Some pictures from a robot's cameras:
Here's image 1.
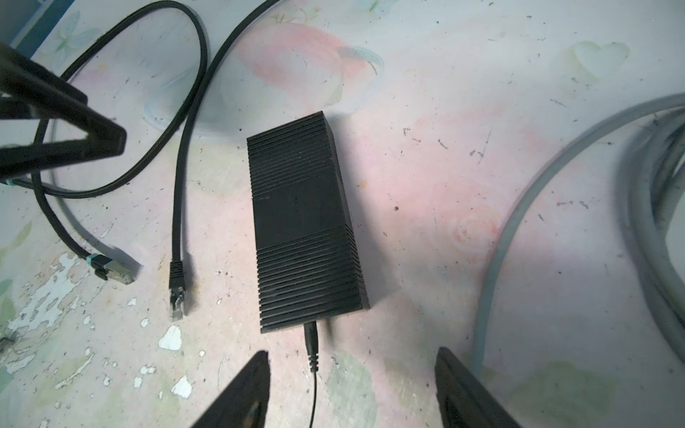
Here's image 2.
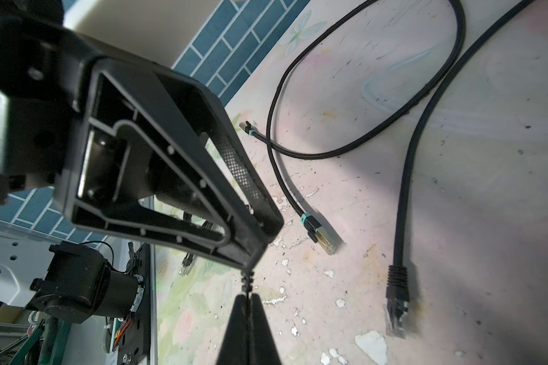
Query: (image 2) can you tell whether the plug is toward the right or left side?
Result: Right
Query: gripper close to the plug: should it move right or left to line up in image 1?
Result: Left
